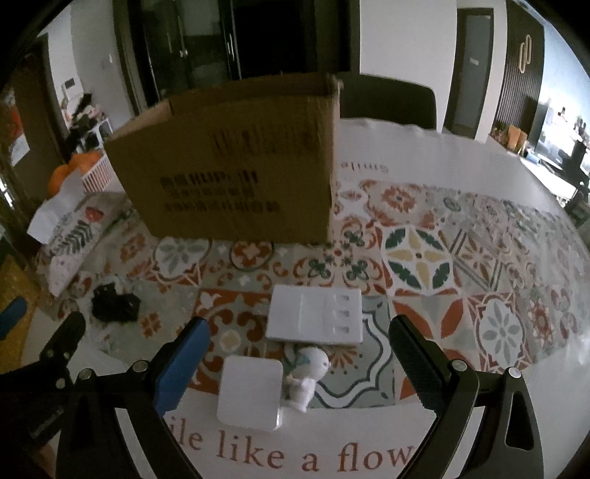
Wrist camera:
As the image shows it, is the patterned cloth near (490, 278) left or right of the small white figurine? right
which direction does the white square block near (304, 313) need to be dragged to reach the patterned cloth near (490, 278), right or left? right
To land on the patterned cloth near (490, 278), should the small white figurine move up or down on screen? up
